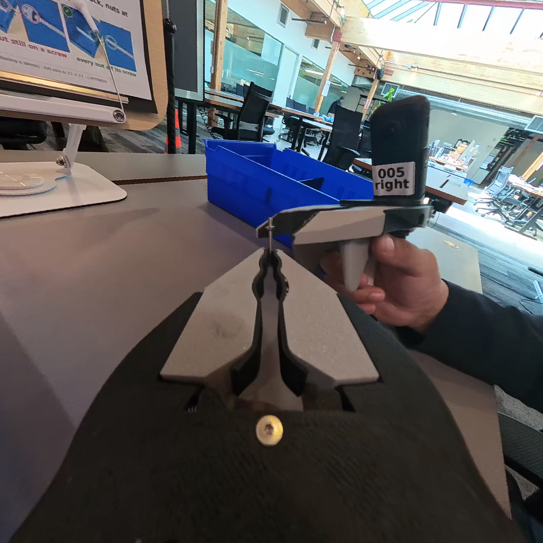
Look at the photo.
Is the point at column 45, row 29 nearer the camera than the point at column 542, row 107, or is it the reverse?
The point at column 45, row 29
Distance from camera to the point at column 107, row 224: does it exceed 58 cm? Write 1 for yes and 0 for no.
0
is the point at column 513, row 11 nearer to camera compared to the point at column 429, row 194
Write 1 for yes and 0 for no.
0
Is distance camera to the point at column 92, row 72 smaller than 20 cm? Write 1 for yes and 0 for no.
0
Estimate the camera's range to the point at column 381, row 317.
Approximately 23.6 cm
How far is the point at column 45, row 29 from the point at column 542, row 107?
Approximately 826.7 cm
